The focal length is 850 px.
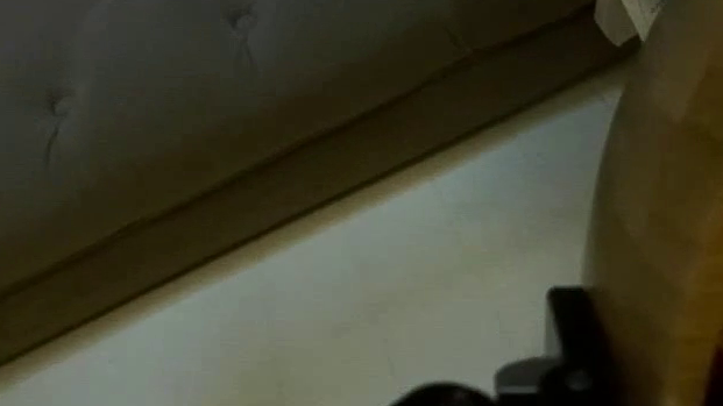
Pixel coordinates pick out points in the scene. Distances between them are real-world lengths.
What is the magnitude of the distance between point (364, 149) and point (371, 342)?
7.04 inches

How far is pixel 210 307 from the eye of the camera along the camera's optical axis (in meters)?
0.736

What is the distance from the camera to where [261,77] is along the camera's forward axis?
2.239 ft

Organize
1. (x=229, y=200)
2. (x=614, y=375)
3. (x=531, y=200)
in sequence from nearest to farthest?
(x=614, y=375) → (x=531, y=200) → (x=229, y=200)

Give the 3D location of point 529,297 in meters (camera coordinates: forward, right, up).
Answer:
(0.603, 0.121, -0.068)

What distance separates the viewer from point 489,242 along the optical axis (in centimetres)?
65.4

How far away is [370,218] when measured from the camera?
0.730 metres

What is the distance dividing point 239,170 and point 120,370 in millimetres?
193

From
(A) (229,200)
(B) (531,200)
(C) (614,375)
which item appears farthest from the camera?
(A) (229,200)

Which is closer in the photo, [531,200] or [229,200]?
[531,200]

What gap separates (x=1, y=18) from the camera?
0.793 metres

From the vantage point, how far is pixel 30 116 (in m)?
0.720

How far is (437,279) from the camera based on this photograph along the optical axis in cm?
65.0

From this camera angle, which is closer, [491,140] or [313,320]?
[313,320]

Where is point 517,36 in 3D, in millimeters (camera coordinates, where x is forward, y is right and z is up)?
(696, 128, 136)

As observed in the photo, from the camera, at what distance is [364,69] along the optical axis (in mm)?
681

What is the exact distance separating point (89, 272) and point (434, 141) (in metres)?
0.310

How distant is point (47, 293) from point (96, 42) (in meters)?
0.212

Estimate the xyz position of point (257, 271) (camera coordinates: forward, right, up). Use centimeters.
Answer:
(74.1, -8.6, -5.9)

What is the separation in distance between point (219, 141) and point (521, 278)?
0.850 feet

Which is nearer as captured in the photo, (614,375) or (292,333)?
(614,375)

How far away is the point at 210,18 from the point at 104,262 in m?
0.220

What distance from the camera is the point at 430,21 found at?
2.204ft
